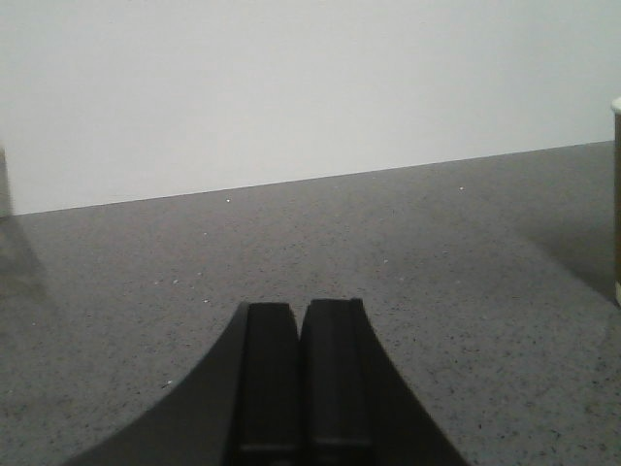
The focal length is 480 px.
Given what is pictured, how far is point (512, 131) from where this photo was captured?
67.7cm

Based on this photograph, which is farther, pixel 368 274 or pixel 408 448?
pixel 368 274

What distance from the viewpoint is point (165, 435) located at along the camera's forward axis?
0.223 feet

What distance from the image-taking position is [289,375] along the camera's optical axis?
86mm

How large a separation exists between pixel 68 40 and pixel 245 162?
26.7 cm

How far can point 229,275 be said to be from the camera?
42.9 centimetres

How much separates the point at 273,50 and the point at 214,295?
1.185 feet

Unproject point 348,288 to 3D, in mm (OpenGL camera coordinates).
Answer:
(39, -60, -381)

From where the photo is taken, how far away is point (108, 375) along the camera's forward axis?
0.309 meters

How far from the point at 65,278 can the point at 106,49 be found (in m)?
0.309

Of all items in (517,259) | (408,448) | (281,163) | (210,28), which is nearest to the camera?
(408,448)

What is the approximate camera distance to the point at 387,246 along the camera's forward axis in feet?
1.467

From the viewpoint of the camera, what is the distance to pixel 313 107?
0.651 m

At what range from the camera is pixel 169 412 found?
7.4 centimetres

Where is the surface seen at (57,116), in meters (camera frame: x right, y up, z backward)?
(-0.317, 0.127, -0.633)

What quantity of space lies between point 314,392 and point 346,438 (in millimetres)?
11

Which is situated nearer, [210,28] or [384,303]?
[384,303]

